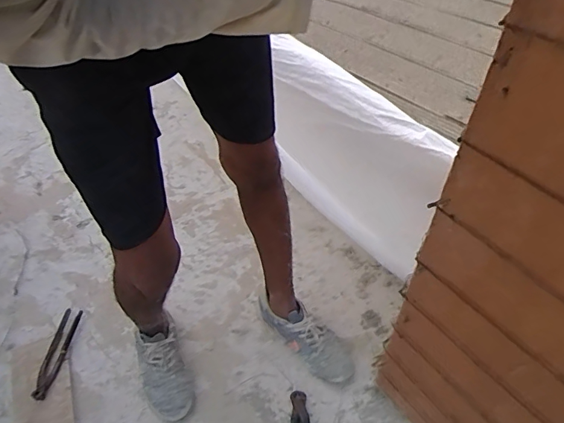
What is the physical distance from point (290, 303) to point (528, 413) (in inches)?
20.19

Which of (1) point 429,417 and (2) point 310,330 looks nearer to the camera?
(1) point 429,417

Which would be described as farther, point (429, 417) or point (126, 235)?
point (429, 417)

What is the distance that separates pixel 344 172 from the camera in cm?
102.8

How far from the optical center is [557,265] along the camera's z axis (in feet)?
1.475

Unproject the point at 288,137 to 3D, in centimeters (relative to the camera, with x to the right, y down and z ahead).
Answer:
(1.6, -17.8, 107.0)

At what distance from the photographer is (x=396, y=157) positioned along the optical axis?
867 millimetres

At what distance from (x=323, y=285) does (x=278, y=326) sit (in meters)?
0.222

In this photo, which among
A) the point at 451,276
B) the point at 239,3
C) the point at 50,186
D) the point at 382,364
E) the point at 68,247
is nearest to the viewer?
the point at 239,3

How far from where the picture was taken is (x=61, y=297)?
3.775 feet

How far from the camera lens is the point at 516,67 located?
1.238 ft

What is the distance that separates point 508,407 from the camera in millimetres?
626

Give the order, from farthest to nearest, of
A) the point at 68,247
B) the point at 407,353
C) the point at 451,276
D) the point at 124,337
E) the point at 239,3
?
1. the point at 68,247
2. the point at 124,337
3. the point at 407,353
4. the point at 451,276
5. the point at 239,3

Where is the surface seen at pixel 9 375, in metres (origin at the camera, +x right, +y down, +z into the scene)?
(-0.618, 0.370, 0.991)

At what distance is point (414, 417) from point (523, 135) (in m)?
0.697

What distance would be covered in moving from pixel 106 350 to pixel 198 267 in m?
0.321

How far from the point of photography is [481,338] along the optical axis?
0.611 m

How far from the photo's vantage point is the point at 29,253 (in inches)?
49.79

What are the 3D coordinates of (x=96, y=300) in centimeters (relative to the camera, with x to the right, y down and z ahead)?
(-47.7, 22.8, 113.0)

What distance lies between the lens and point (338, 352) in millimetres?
998

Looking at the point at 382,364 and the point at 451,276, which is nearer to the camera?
the point at 451,276

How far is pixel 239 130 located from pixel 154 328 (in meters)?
0.506

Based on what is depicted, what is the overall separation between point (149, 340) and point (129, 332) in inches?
5.08
